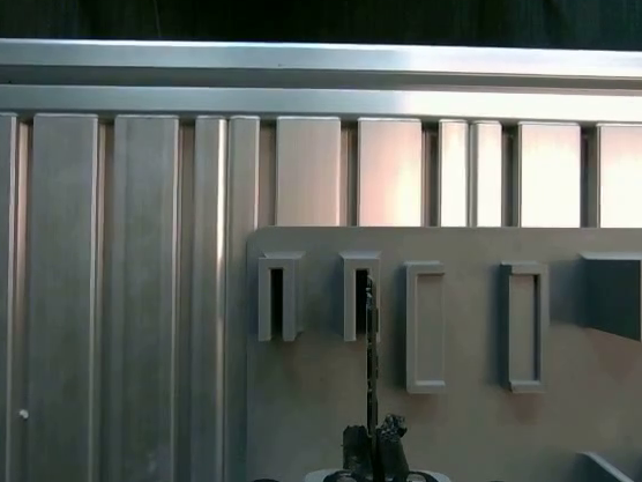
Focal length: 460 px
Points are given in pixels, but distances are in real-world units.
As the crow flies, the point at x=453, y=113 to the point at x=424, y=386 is 5.1 inches.
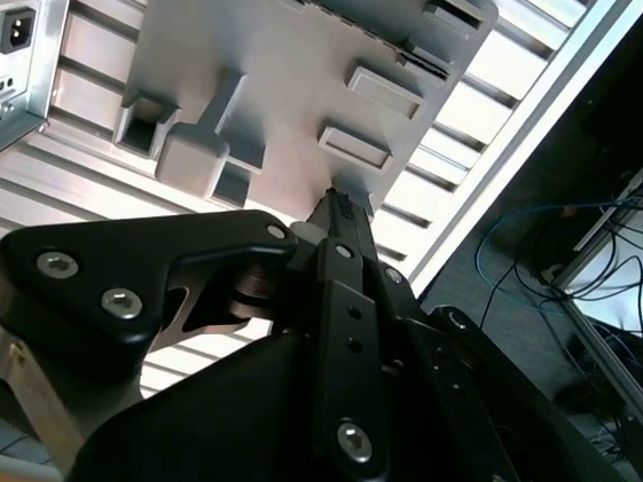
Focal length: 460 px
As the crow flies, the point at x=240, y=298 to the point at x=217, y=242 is 0.7 inches.
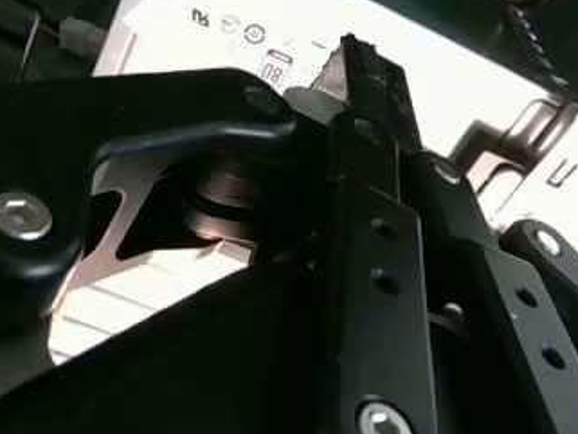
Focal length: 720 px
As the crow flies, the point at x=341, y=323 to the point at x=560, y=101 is 6.8 inches.
